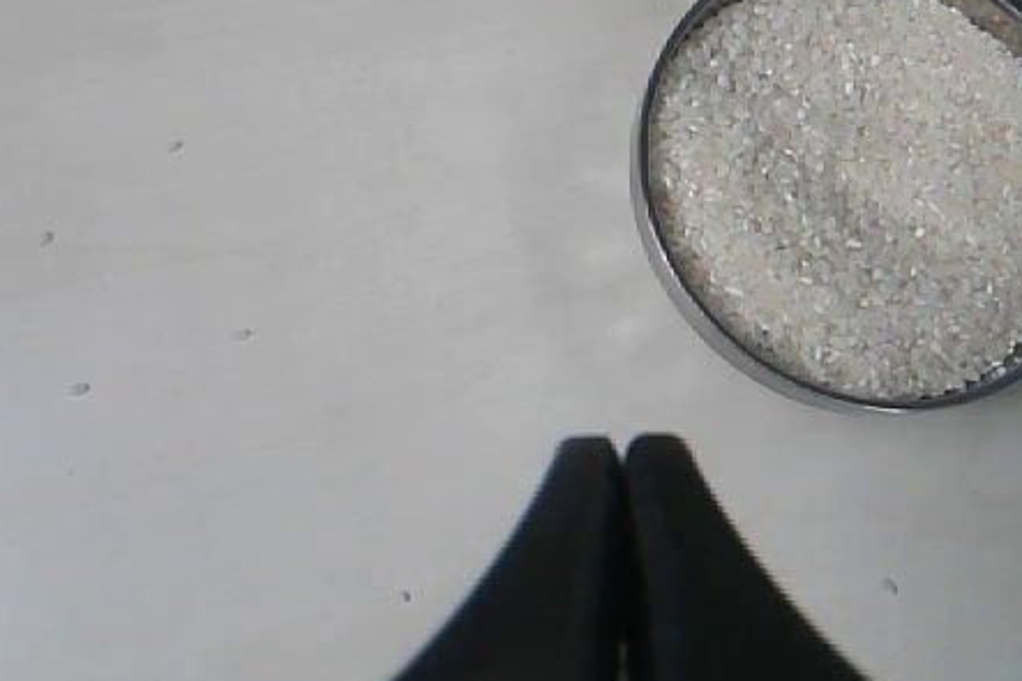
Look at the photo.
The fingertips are two hundred twenty-four millimetres off the table.
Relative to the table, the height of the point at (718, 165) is fifty-nine millimetres.
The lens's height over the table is three hundred forty-five millimetres.
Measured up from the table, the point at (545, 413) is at zero millimetres.
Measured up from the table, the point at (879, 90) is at fifty millimetres.
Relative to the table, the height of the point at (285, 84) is zero millimetres.
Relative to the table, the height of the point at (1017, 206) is fifty-five millimetres.
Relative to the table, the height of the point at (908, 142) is fifty-one millimetres.
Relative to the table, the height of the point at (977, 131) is fifty-four millimetres.
